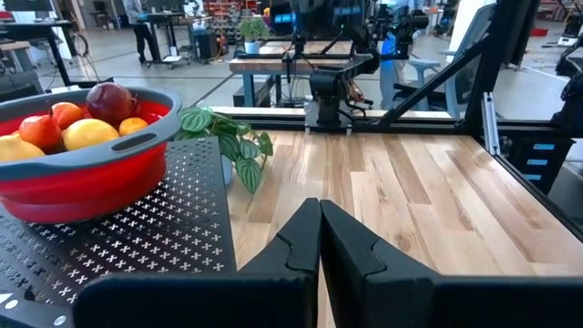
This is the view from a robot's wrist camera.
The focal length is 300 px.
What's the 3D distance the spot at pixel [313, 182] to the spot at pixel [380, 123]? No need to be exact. ~30 centimetres.
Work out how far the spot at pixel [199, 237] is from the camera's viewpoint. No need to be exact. ~24 centimetres.
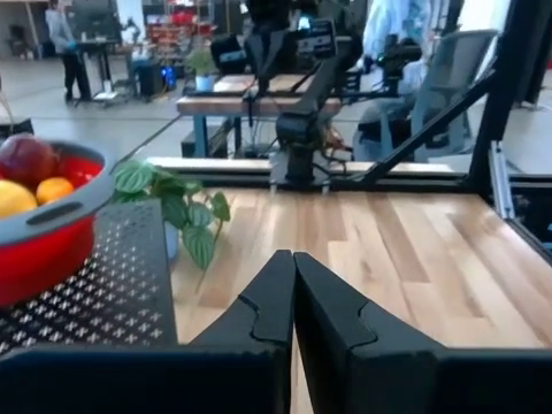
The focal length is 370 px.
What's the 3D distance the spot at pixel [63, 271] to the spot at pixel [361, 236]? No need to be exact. ~45 centimetres.
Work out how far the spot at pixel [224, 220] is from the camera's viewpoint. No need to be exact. ~62 centimetres.
